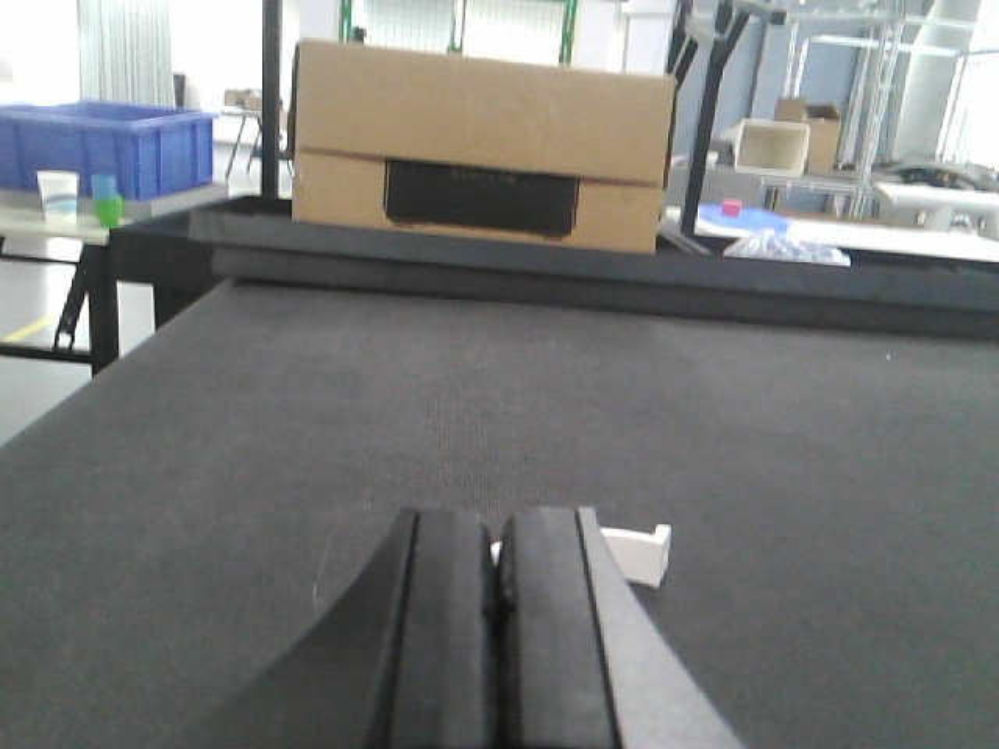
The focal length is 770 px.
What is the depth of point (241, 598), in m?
0.372
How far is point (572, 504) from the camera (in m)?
0.489
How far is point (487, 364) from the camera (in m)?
0.742
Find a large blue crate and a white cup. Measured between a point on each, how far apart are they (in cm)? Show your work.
Large blue crate: pixel (153, 147), depth ≈ 152.3 cm
White cup: pixel (56, 186), depth ≈ 139.9 cm
Gap in the image plane ≈ 15.8 cm
Depth gap = 152.3 - 139.9 = 12.4 cm
Straight-line distance = √(gap in the image plane² + depth gap²) = √(15.8² + 12.4²) = 20.1 cm
